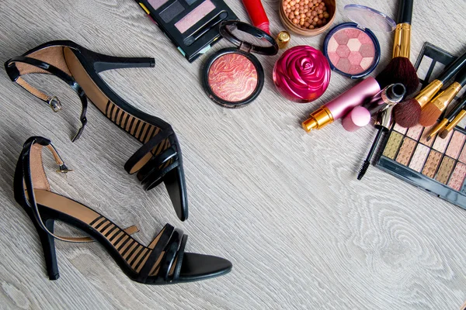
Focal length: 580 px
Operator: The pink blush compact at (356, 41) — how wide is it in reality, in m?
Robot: about 0.059 metres
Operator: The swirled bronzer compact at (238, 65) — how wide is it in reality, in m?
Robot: about 0.060 metres
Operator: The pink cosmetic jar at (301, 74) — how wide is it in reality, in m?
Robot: about 0.059 metres
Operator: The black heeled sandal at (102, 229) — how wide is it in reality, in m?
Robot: about 0.080 metres
